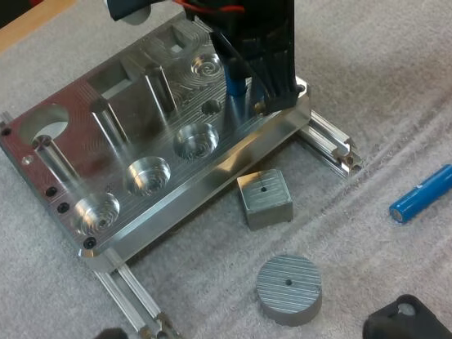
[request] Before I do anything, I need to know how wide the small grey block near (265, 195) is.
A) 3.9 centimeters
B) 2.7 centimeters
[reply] A) 3.9 centimeters
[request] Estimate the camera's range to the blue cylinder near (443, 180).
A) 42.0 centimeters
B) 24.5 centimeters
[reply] A) 42.0 centimeters
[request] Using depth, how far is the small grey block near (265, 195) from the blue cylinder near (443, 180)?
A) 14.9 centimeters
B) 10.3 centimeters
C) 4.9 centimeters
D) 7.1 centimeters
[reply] A) 14.9 centimeters
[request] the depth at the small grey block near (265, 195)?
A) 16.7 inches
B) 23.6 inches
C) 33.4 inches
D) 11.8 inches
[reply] A) 16.7 inches
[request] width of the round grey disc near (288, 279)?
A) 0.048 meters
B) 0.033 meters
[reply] A) 0.048 meters
